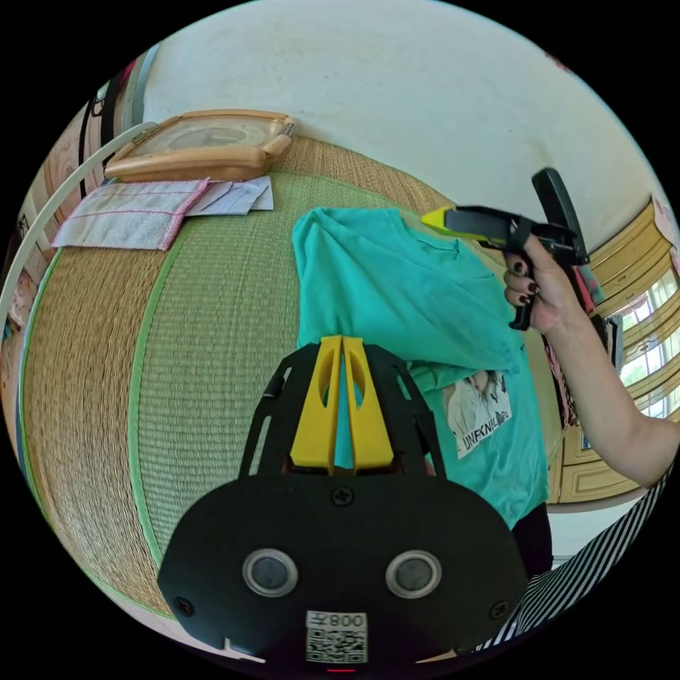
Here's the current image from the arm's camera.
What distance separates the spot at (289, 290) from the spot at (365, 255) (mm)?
approx. 170 millimeters
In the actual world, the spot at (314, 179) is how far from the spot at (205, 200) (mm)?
approx. 292 millimeters
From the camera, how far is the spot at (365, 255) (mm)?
approx. 366 millimeters
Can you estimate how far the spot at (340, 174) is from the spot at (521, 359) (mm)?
approx. 878 millimeters
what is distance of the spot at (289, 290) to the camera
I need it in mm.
approx. 300 millimeters
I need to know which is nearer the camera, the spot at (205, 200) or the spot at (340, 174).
the spot at (205, 200)
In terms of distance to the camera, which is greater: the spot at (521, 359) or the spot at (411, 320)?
the spot at (521, 359)
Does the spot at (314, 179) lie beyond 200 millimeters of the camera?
yes
